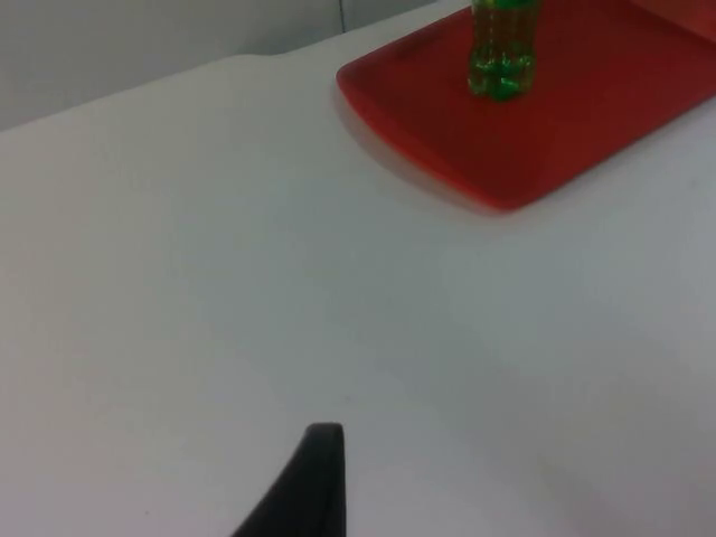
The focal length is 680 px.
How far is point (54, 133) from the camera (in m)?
0.679
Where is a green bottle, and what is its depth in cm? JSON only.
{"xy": [503, 53], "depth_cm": 61.7}
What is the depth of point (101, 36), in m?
0.671
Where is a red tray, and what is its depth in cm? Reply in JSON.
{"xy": [620, 69], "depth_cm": 66.8}
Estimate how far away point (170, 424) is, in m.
0.456
